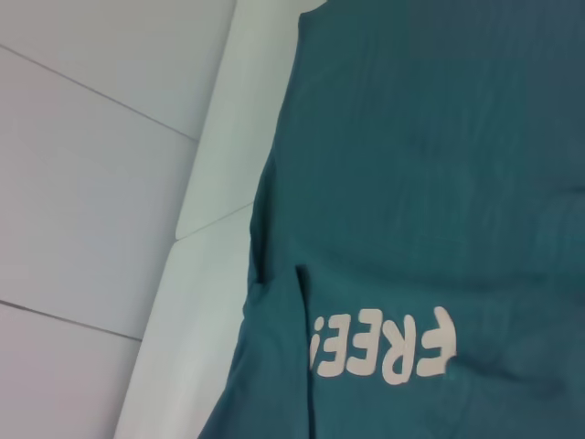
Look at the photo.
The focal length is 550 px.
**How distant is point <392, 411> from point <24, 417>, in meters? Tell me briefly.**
From point <24, 417> to point <392, 411> it is 0.644 meters.

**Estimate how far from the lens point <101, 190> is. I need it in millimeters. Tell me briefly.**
The depth of point <101, 190> is 931 millimeters.

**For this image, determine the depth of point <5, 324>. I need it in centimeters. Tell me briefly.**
The camera sees point <5, 324> at a depth of 82.3 centimeters.

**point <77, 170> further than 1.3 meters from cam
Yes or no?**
no

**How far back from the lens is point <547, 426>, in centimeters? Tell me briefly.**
In camera coordinates, point <547, 426> has a depth of 30.0 centimeters.

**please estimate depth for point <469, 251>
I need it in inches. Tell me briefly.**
The estimated depth of point <469, 251> from the camera is 15.4 inches.

